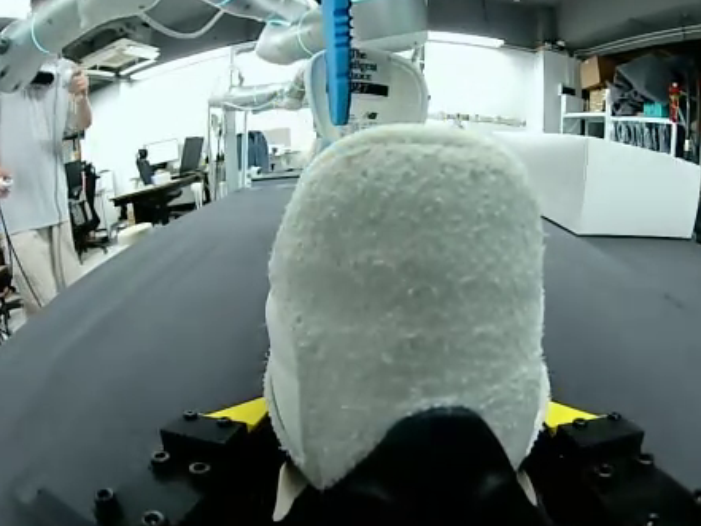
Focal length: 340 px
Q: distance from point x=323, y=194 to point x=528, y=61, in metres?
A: About 5.453 metres apart.
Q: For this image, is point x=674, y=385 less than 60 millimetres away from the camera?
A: Nope.
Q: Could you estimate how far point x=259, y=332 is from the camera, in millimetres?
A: It's about 213 millimetres away.
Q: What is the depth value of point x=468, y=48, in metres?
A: Somewhere near 3.867 metres.
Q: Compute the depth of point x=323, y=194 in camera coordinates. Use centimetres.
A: I'd estimate 6.8 centimetres.
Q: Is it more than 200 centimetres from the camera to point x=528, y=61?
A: Yep.
